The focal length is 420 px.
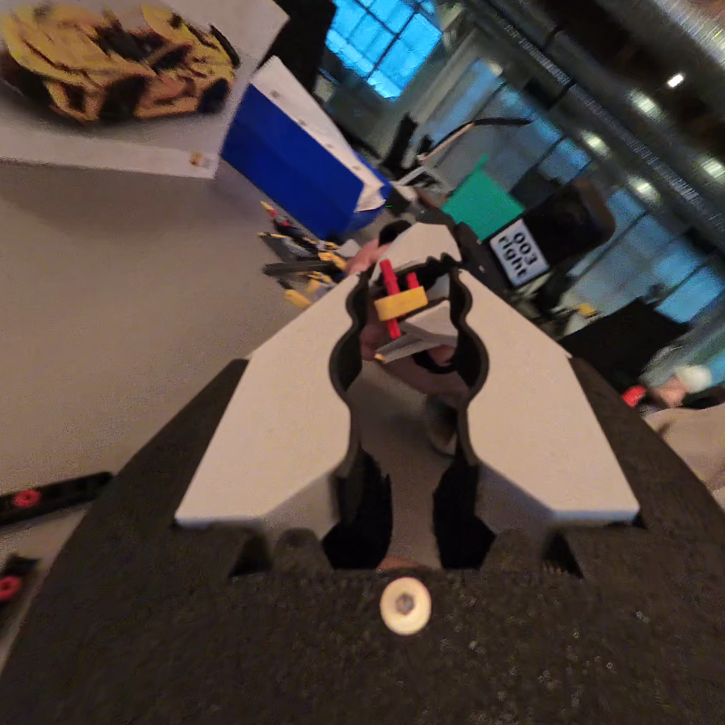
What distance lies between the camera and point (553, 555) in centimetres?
6.6

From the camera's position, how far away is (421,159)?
1.49m

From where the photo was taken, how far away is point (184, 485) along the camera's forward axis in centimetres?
7.4

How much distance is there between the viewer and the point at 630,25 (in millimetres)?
2751

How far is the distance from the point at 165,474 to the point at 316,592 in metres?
0.04

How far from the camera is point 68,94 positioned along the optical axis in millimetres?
293

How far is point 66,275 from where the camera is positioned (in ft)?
0.85

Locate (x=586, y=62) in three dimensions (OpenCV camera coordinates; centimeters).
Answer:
(249.0, -333.3, 402.5)

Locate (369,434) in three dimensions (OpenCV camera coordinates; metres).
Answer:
(0.009, 0.053, 0.331)

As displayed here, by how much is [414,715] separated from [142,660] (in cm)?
3.0

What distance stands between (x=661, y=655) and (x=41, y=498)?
0.19m

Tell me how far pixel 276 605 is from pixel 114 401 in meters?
0.20

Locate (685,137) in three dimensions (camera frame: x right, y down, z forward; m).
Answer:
(3.537, -2.453, 3.920)

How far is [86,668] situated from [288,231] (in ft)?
1.59

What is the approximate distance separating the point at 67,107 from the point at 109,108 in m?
0.03

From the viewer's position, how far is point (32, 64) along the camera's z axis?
264mm

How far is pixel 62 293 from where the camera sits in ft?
0.82

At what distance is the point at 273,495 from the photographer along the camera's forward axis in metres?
0.07
